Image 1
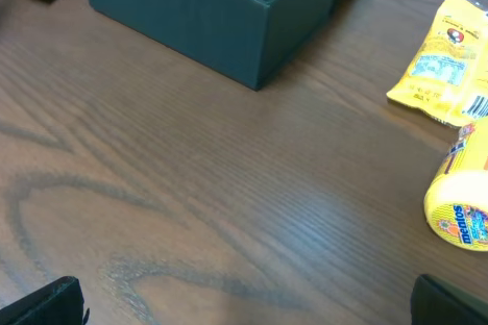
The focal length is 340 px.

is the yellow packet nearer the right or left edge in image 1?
right
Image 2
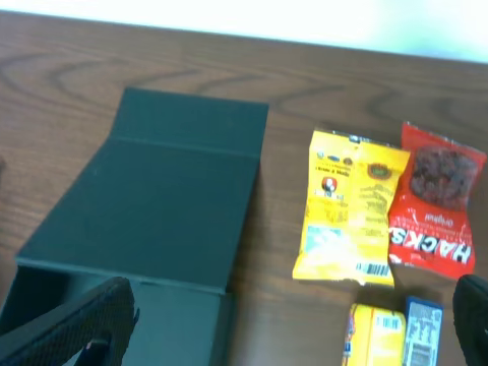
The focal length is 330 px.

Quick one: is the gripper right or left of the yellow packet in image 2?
left
